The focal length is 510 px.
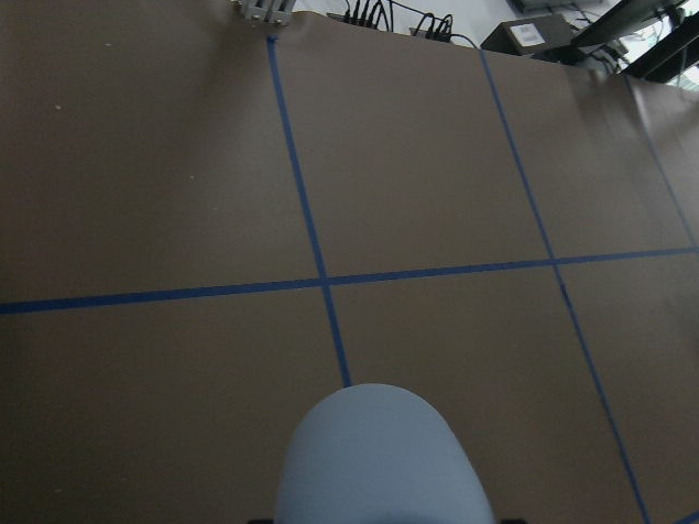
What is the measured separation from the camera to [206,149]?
0.596 metres

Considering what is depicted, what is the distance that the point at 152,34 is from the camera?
0.616m

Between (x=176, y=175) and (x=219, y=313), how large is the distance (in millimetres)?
163

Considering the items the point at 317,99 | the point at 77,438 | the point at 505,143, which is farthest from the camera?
the point at 505,143

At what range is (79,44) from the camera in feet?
1.874

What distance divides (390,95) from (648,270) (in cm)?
54.8

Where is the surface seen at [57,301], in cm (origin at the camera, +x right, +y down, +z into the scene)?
(-27.3, 3.7, 47.7)

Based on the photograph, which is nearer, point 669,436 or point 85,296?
point 85,296

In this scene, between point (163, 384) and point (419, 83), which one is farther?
point (419, 83)

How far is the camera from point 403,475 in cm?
14.5

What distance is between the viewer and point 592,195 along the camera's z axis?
0.894 meters

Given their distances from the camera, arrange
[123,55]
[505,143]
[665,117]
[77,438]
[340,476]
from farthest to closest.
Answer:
[665,117] → [505,143] → [123,55] → [77,438] → [340,476]

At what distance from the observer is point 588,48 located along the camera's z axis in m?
1.169

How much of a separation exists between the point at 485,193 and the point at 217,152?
0.404 metres

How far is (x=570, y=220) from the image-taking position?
33.20 inches

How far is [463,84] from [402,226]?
316 mm

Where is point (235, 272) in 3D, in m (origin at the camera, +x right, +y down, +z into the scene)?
(-0.126, 0.012, 0.561)

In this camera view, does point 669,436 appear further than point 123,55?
Yes

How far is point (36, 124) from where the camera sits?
52.2cm

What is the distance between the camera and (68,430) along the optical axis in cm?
44.6

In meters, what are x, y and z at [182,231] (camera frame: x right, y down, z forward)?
(-0.180, -0.033, 0.551)

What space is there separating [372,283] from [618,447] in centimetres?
43.0

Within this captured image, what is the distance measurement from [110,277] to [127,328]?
0.054m
